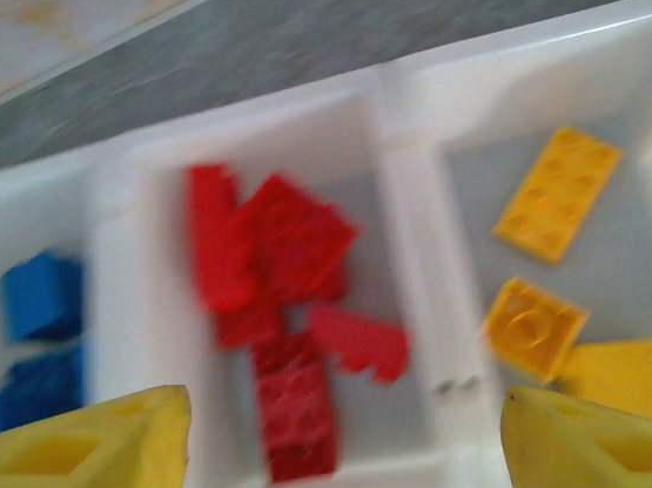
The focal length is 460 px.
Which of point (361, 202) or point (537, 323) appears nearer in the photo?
point (537, 323)

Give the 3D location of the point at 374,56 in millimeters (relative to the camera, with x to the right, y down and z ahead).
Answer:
(29, -112, 270)

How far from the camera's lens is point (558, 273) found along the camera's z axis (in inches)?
8.38

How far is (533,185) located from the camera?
21.5cm

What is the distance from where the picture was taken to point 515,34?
0.166 m

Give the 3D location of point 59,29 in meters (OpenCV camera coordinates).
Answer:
(-0.191, -0.154, 0.331)

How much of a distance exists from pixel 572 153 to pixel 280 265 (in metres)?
0.150

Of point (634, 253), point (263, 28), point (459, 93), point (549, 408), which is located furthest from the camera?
point (263, 28)

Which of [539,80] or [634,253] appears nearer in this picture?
[539,80]

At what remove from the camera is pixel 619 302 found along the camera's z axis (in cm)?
20.3

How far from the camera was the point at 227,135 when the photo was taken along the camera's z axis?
191mm

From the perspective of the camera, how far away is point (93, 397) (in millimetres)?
172

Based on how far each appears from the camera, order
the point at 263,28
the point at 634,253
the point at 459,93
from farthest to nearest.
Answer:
the point at 263,28, the point at 634,253, the point at 459,93

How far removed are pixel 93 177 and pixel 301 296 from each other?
0.103 meters

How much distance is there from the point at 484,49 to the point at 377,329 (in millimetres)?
119

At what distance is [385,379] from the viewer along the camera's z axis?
20.1cm

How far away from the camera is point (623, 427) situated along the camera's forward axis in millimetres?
70

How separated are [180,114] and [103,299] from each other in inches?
6.08

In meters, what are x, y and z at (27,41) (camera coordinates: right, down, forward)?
(-0.214, -0.145, 0.333)

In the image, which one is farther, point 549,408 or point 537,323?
point 537,323

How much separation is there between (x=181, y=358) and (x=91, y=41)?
264mm

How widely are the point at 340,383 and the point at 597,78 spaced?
180mm

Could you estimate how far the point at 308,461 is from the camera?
204 millimetres
